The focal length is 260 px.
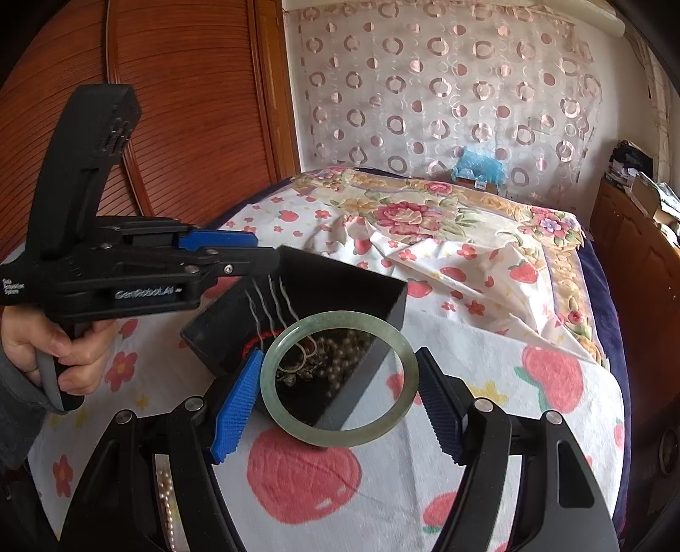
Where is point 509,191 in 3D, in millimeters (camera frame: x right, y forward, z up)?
(1209, 1477, 673)

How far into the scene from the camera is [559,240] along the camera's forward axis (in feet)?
2.515

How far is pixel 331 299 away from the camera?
23.3cm

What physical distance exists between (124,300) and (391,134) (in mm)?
2028

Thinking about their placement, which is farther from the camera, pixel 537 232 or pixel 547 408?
pixel 537 232

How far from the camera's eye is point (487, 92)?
115.8cm

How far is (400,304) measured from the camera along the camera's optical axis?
186 millimetres

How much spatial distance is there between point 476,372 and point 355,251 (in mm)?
631

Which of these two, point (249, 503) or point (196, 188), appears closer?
point (249, 503)

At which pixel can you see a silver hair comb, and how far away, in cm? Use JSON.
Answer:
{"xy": [277, 305], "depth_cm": 24.9}

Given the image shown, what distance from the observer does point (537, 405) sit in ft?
0.491

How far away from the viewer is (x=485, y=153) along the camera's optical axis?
57.54 inches

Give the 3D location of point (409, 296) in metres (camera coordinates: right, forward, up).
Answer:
(0.172, 0.627, -0.025)

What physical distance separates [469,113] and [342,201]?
1.218 metres

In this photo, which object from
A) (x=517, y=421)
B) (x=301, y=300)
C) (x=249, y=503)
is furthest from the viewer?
(x=301, y=300)

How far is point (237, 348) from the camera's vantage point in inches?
8.63

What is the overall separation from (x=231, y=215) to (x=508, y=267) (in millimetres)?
970

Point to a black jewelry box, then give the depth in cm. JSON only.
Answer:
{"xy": [340, 289], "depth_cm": 22.2}

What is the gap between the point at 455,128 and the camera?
145.2 cm

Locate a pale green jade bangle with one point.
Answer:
(340, 377)
